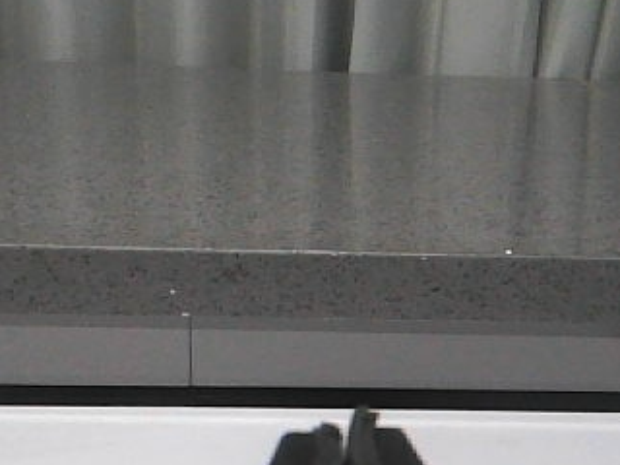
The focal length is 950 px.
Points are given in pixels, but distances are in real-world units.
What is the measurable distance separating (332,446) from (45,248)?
1.389 feet

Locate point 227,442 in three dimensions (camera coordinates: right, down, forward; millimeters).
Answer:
(-44, 113, 509)

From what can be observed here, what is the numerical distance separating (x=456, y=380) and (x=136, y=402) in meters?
0.19

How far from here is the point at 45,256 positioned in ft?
1.68

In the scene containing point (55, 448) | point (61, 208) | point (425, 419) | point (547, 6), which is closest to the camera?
point (55, 448)

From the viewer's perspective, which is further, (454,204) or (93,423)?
(454,204)

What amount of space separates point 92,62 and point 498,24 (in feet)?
1.52

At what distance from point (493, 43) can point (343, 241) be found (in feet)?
1.99

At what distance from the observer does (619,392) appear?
1.814ft

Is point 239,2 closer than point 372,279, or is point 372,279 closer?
point 372,279

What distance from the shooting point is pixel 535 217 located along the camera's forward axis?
57.9 centimetres

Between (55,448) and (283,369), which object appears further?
(283,369)

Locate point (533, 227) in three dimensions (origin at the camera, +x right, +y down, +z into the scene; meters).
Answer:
(0.133, -0.003, 0.562)

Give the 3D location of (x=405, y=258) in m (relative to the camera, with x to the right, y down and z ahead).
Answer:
(0.052, 0.014, 0.512)

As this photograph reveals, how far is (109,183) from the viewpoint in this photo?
2.076ft

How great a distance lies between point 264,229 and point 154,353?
0.10 m

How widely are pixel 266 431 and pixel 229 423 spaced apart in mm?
23

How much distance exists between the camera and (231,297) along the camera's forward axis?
20.49 inches

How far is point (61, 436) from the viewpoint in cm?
51.3

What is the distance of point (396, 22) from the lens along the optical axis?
3.541 feet

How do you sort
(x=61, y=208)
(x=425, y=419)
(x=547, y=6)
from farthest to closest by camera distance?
(x=547, y=6) → (x=61, y=208) → (x=425, y=419)

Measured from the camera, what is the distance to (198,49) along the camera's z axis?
42.87 inches

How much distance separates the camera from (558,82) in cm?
107.3
